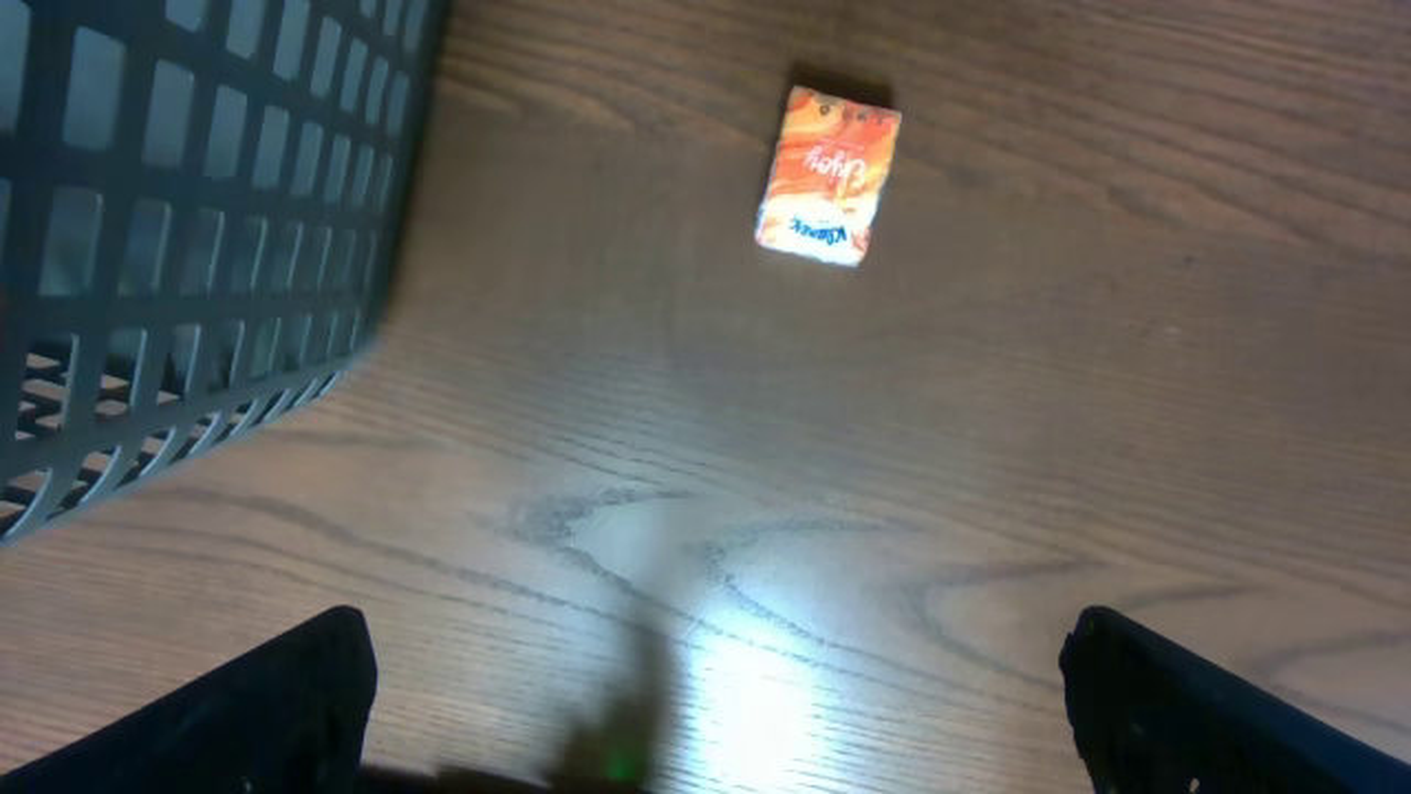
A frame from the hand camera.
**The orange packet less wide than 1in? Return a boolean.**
false

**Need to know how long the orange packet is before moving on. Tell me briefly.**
I'd say 2.9in.

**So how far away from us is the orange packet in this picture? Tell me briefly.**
13.1in, roughly.

